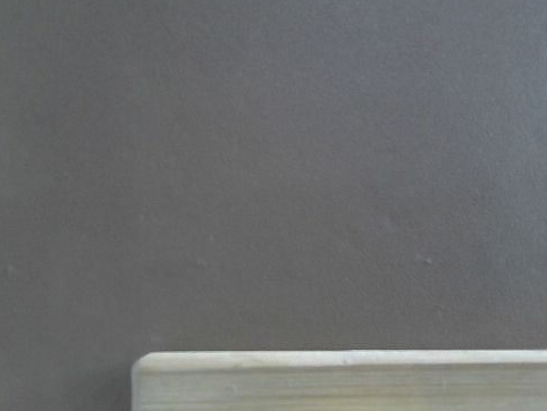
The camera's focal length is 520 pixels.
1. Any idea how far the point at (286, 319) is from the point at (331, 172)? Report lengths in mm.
53
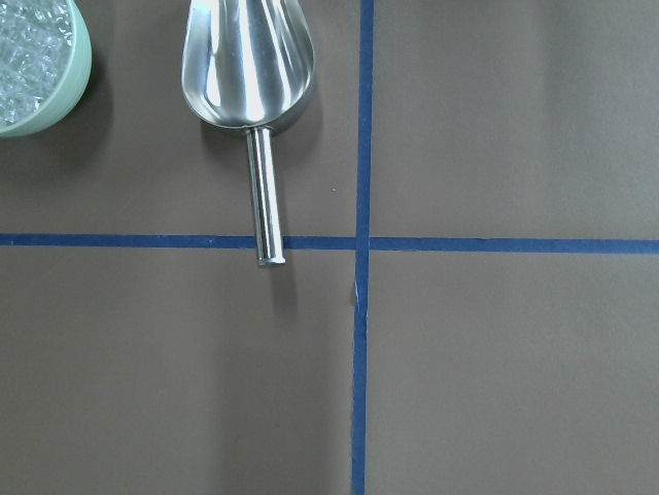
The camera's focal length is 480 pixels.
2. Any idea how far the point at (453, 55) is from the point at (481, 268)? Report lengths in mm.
163
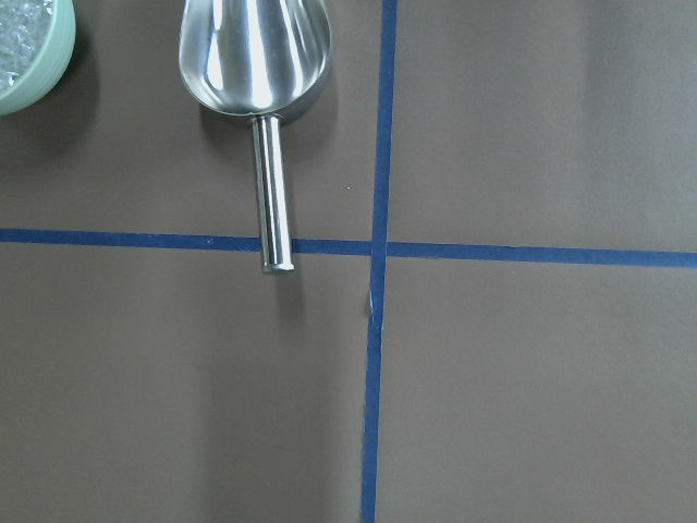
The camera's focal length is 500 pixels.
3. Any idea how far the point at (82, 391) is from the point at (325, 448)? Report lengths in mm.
176
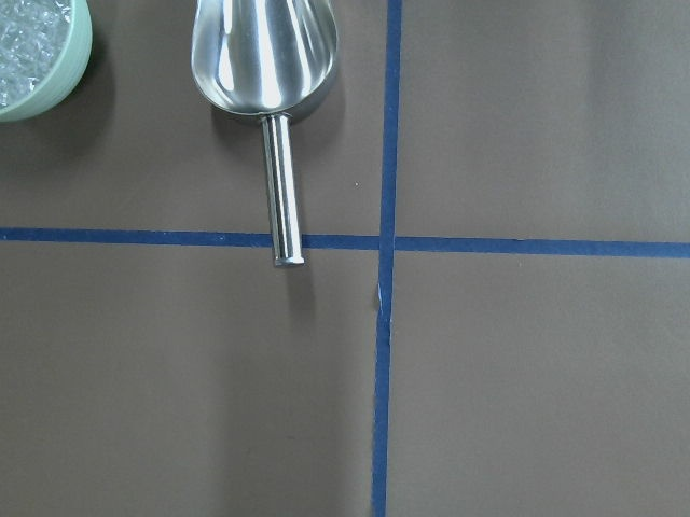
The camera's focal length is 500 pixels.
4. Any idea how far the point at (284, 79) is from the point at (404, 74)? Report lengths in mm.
85
